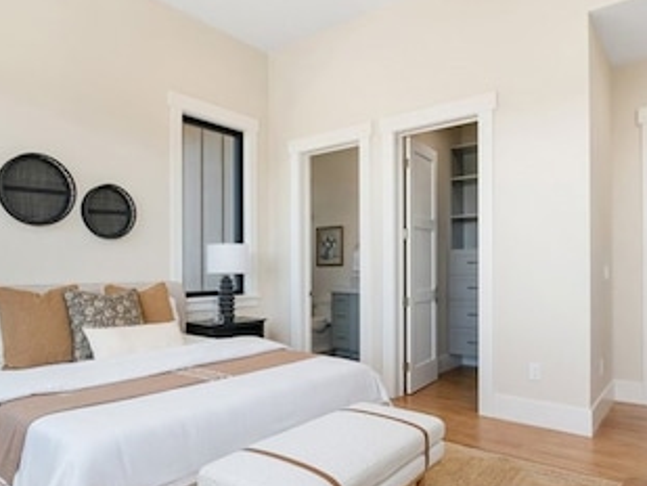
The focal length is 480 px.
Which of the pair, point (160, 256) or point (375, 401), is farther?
point (160, 256)

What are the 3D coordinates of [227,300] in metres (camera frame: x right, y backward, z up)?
(-0.87, -4.10, -0.51)

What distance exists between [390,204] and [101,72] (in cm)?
256

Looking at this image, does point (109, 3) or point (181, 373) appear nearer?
point (181, 373)

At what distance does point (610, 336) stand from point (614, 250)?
0.73m

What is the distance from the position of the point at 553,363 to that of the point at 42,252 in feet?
12.1

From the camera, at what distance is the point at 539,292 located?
3.57 meters

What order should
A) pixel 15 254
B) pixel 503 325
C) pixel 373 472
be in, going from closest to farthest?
pixel 373 472 < pixel 15 254 < pixel 503 325

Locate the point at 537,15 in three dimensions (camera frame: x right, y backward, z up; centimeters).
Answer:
(146, -365, 158)

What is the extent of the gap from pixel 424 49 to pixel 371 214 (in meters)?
1.40

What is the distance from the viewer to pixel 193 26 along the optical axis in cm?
438

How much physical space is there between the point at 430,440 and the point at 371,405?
35cm

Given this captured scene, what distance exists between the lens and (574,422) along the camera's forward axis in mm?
3372

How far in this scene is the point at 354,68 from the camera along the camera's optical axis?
4508 mm

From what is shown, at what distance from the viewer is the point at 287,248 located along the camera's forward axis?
4.88 m

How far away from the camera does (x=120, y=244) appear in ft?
12.1

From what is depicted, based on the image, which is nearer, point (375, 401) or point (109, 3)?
point (375, 401)

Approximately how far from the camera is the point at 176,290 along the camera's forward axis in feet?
13.0

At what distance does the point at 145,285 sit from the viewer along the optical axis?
12.5 ft

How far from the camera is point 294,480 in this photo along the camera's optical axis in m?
1.51

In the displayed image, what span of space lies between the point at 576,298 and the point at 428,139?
2463 mm

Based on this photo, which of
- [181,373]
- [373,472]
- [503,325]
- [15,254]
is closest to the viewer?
[373,472]

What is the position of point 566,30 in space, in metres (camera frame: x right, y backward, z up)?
(1.61, -3.54, 1.42)
